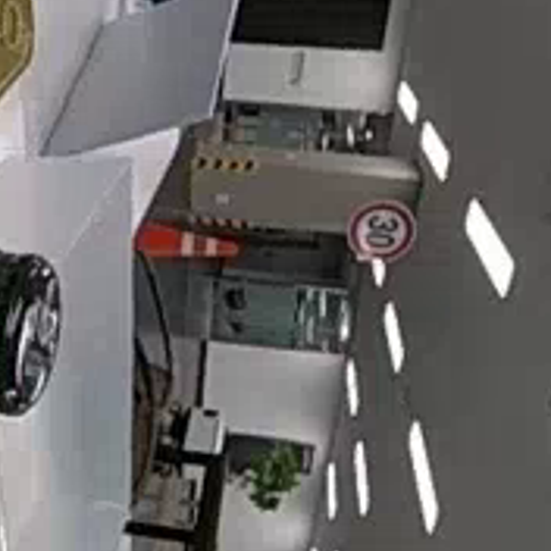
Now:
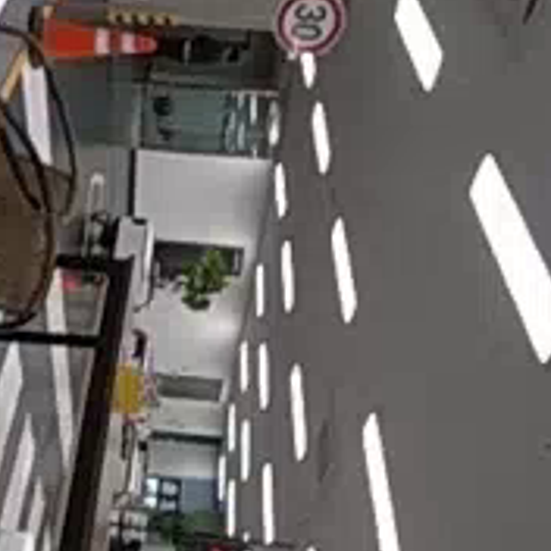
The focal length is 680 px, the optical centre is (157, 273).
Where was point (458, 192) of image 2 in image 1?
[543, 402]
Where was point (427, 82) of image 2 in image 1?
[501, 290]
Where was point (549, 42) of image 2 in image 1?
out of view
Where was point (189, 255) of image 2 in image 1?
[258, 449]
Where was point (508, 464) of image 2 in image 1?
out of view
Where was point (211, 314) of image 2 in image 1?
[279, 515]
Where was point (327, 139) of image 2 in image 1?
[400, 338]
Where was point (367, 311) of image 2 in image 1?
[451, 523]
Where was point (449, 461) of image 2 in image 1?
out of view
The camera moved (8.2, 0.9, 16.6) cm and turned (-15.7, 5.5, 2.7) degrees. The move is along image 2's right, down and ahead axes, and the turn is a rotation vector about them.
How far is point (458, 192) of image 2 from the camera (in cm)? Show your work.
In image 1: (543, 402)
Lens distortion: small
Without the rotation = (543, 402) rotated by (15.7, -5.5, -2.7) degrees = (458, 197)
Disparity in y = 197 - 192 = 5 px, too small to triangulate
Depth by eye ~ 421.0 cm
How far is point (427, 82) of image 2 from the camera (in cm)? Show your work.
In image 1: (501, 290)
Lens distortion: small
Without the rotation = (501, 290) rotated by (15.7, -5.5, -2.7) degrees = (428, 89)
Disparity in y = 89 - 82 = 7 px, too small to triangulate
Depth by eye ~ 487.4 cm
